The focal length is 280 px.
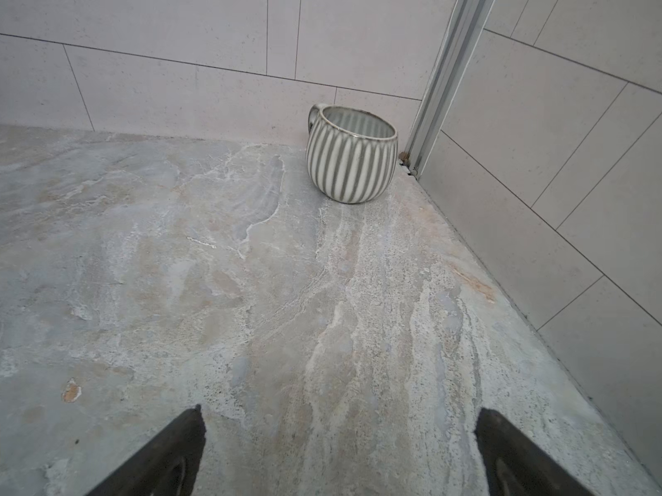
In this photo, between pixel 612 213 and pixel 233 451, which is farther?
pixel 612 213

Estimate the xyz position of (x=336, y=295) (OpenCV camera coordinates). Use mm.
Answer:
(5, 38, 233)

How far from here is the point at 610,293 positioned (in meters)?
0.233

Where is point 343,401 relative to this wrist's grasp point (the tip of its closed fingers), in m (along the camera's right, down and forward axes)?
(0.007, 0.035, 0.081)

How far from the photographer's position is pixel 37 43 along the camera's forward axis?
1.012ft

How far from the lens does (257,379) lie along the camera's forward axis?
17.3 centimetres

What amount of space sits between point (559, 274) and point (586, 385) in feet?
0.326

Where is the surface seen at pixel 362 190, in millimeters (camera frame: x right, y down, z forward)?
(34, -56, 303)

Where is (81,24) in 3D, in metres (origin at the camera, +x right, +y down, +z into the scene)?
(-0.256, -0.216, 0.309)

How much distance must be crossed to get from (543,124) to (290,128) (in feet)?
1.037

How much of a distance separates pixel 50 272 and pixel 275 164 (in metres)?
0.236

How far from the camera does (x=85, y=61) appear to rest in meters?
0.326

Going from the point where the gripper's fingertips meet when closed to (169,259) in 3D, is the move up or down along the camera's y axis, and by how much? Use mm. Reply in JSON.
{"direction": "up", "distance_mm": 47}

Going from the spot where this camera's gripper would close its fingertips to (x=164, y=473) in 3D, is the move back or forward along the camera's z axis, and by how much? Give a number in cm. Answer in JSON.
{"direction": "back", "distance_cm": 2.0}

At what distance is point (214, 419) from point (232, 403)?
0.012 m

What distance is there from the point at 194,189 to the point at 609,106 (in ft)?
1.272

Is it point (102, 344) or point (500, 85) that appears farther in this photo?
point (500, 85)

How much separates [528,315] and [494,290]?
2.59 inches

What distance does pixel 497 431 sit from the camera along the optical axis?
0.248 feet

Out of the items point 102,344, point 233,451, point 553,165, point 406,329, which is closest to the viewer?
point 233,451

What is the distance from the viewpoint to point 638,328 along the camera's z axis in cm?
21.5

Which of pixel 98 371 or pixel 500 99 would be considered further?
pixel 500 99

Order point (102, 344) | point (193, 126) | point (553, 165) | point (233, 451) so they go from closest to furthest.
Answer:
point (233, 451) < point (102, 344) < point (553, 165) < point (193, 126)

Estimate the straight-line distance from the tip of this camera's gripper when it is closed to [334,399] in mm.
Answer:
88

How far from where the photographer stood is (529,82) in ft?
0.999

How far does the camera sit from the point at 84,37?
0.315m

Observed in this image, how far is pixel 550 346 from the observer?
0.278 metres
